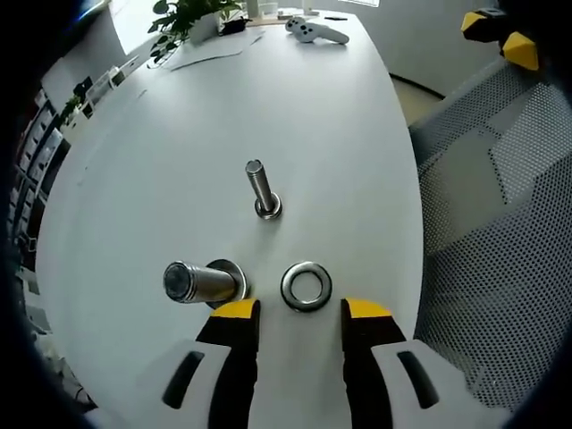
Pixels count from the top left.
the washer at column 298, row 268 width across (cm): 4
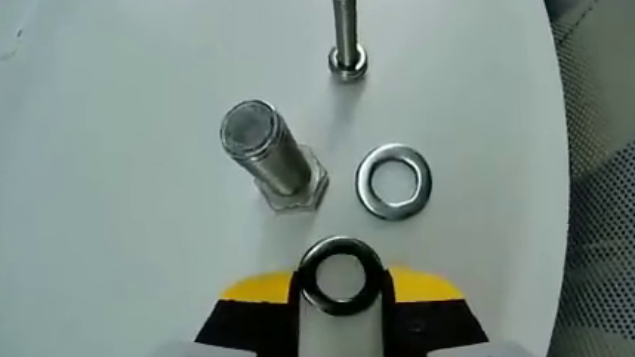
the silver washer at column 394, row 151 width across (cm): 4
